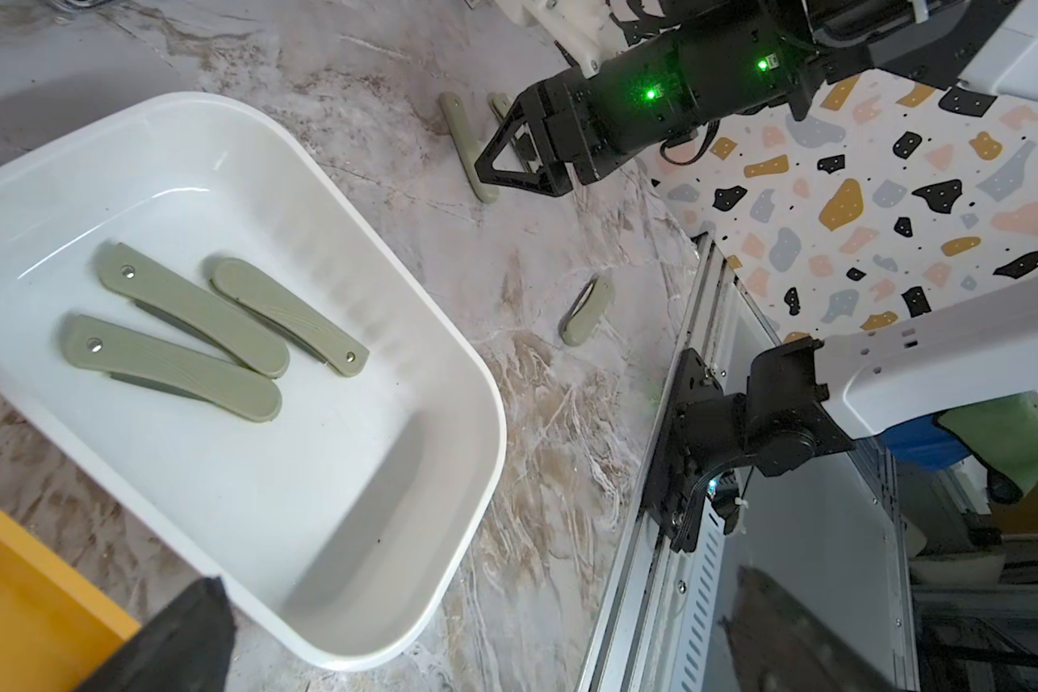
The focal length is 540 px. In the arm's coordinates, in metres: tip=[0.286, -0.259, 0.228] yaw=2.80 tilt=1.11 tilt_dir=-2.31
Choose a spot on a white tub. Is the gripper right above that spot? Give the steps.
White tub: pixel (325, 506)
Spot straight below the gripper: (182, 607)
Gap right in the image ≈ 0.059 m
Gap up in the image ≈ 0.045 m
Image right, in the arm's axes = (cos(yaw), sin(yaw)) = (cos(2.80), sin(2.80)) = (-0.942, 0.335)
Image up, in the arm's axes = (-sin(yaw), cos(yaw)) = (-0.335, -0.942)
Move = gap right * image right + gap up * image up = 0.059 * (-0.942, 0.335) + 0.045 * (-0.335, -0.942) = (-0.071, -0.023) m
Goal = tip + move = (0.286, -0.259) + (-0.071, -0.023) = (0.215, -0.282) m
Length of the move = sqrt((-0.071)^2 + (-0.023)^2) = 0.075 m
Lined up (within 0.02 m)? 0.075 >= 0.02, so no
